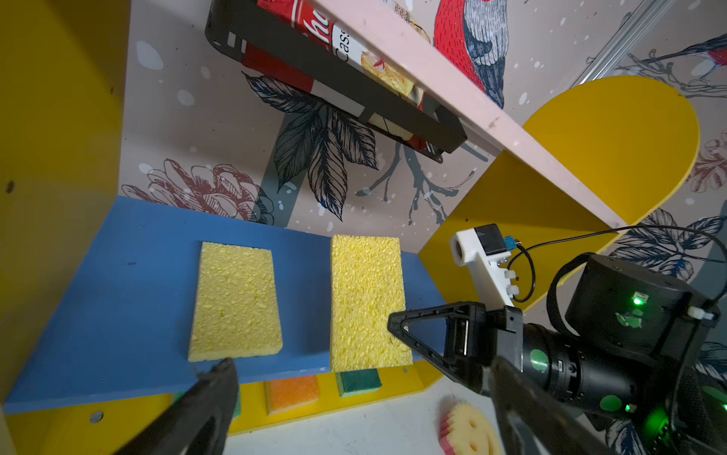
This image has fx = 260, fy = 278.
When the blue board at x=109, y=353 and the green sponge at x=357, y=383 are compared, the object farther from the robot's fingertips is the green sponge.
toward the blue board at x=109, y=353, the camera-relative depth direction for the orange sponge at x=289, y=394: closer
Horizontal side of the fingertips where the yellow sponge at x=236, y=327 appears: left
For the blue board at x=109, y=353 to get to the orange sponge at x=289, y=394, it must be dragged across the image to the right.
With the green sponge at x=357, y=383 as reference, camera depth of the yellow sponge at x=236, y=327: closer.
